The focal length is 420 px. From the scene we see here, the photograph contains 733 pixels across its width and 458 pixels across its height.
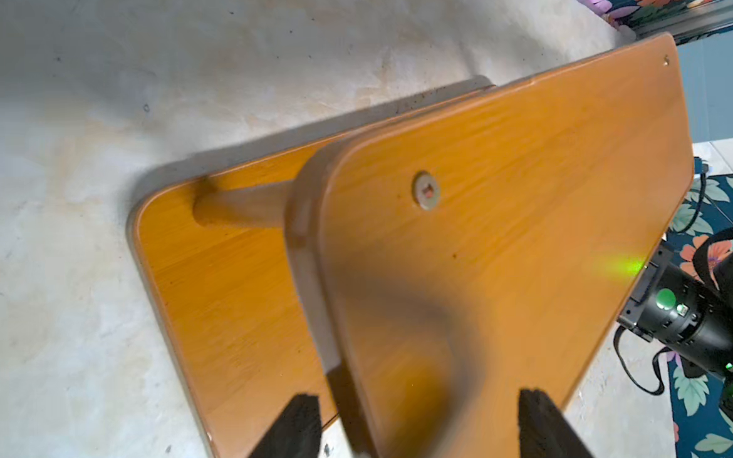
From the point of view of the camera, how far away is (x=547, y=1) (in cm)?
42.9

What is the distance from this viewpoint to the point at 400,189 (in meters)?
0.087

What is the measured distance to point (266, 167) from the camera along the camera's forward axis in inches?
8.56

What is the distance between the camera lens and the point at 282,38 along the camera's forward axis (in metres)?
0.232

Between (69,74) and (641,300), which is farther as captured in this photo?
(641,300)

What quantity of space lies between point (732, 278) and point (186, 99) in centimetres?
34.7

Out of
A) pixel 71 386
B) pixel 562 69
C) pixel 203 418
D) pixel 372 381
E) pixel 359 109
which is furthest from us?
pixel 359 109

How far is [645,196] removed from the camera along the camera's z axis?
0.188 meters

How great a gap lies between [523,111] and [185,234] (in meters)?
0.150

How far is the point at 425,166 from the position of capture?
3.61 inches

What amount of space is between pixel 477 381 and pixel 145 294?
15.0cm

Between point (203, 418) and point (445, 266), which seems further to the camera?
point (203, 418)

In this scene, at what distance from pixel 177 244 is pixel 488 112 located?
146 millimetres

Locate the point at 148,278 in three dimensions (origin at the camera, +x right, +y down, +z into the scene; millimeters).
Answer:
(-87, 17, 190)

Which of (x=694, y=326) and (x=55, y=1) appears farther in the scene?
(x=694, y=326)

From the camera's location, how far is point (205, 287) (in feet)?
0.662

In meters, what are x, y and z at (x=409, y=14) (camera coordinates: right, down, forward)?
(0.032, -0.149, 0.293)

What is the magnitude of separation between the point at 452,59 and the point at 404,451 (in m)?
0.295

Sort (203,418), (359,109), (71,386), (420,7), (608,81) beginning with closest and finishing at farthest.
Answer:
(608,81), (71,386), (203,418), (359,109), (420,7)

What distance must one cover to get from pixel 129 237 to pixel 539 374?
6.49 inches

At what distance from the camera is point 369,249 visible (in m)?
0.083

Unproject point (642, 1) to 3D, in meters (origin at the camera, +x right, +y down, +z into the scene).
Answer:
(0.420, -0.324, 0.552)

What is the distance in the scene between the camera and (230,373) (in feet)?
0.686
